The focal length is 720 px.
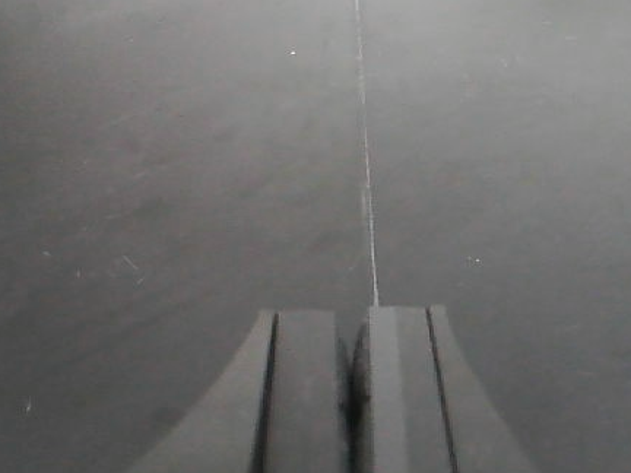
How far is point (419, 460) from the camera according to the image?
0.082 metres

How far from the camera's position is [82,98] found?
1.582 feet

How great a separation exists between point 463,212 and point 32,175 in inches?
9.51

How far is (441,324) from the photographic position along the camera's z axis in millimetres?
109

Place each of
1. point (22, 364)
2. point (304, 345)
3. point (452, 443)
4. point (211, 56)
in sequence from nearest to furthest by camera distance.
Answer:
point (452, 443) → point (304, 345) → point (22, 364) → point (211, 56)

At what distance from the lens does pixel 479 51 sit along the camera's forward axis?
1.577ft

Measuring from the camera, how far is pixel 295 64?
0.492 metres

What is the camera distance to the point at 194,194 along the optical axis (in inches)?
15.18

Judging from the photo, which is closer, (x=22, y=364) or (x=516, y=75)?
(x=22, y=364)

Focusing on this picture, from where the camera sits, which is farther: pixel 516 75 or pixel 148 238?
pixel 516 75

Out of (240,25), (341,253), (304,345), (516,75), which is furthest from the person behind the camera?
(240,25)

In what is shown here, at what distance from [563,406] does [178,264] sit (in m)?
0.179

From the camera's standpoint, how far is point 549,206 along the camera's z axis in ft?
1.146

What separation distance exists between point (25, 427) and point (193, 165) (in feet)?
0.562

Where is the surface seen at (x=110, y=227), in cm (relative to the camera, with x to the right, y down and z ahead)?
(-10.3, -0.5, 37.1)

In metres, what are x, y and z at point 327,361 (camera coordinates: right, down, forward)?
(0.002, 0.017, 0.101)

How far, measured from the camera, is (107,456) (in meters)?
0.269

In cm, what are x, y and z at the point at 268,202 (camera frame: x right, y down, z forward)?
(-2.5, -1.8, 37.5)

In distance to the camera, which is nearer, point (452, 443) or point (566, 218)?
point (452, 443)

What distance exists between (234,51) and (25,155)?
0.536 ft

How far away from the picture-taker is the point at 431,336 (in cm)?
10.4

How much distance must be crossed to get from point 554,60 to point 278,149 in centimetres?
19.7

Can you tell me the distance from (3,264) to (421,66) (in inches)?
10.99
